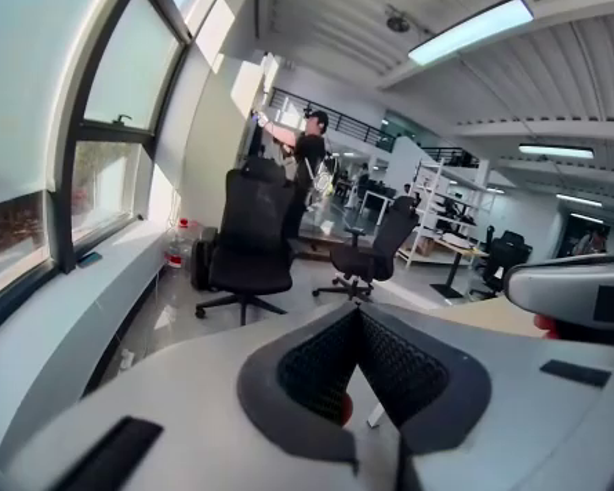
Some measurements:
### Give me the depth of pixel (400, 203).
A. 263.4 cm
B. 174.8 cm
B. 174.8 cm

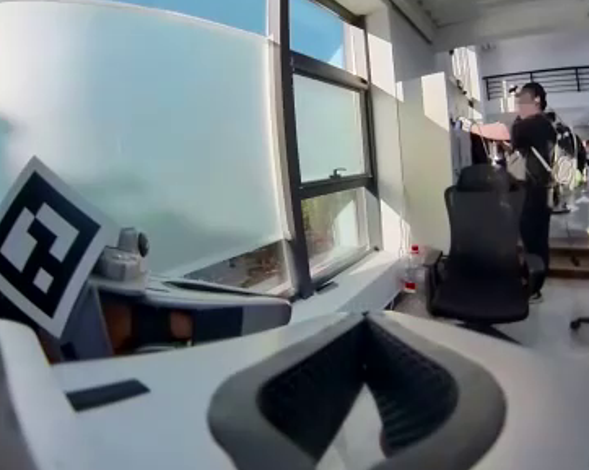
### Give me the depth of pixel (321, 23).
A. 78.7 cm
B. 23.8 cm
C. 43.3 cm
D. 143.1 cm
D. 143.1 cm

